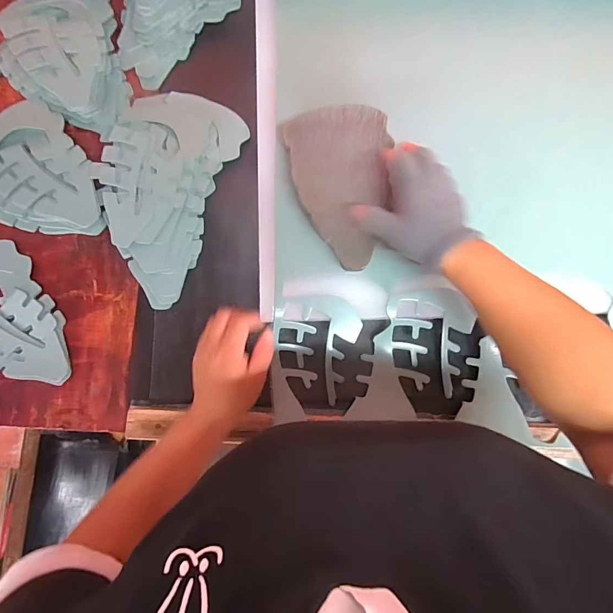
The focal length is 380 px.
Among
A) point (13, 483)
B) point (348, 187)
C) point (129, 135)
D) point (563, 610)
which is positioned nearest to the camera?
point (563, 610)

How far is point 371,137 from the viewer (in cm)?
45.7

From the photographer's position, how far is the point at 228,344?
1.220 ft

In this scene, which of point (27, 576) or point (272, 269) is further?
point (272, 269)

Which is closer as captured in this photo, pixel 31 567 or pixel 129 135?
pixel 31 567

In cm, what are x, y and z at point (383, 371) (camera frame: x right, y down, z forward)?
(9.0, 7.6, 45.3)

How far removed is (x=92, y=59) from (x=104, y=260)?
10.08 inches

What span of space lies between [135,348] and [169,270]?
0.104 m

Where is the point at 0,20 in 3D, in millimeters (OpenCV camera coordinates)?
(-400, -374, 497)

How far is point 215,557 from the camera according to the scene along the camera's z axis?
0.607 feet

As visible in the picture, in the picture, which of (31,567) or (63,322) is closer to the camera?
(31,567)

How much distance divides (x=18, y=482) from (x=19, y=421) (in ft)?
0.905

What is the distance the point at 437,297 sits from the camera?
1.467ft

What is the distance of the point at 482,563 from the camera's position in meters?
0.175

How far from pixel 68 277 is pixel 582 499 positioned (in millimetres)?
534

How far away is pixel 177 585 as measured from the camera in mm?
174

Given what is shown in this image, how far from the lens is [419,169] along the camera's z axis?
39.1cm

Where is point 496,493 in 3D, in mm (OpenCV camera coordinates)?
(104, 103, 213)

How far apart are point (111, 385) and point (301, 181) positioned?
1.078 feet

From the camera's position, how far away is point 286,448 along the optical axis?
0.264m

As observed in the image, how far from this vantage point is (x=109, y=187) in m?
0.472

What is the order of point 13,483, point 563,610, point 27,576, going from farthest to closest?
point 13,483 → point 27,576 → point 563,610

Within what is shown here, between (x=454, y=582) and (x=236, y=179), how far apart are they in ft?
1.507
